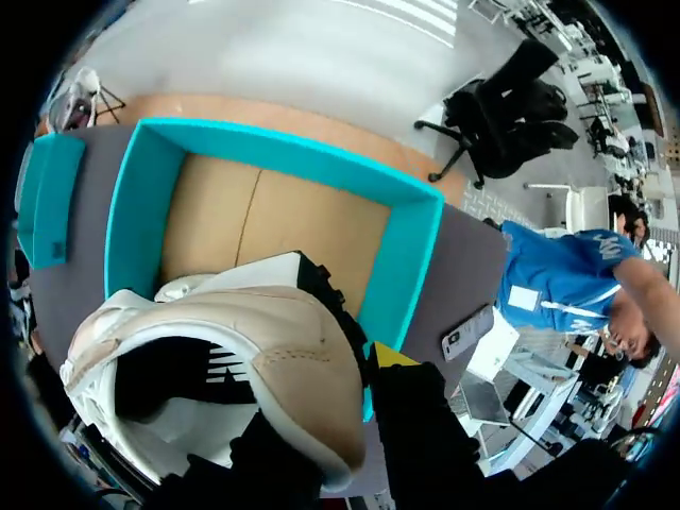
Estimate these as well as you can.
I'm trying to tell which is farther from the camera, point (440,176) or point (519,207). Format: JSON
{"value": "point (519,207)"}
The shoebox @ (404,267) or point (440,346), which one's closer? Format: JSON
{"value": "shoebox @ (404,267)"}
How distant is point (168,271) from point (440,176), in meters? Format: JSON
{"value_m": 1.288}
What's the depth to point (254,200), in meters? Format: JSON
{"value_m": 0.296}
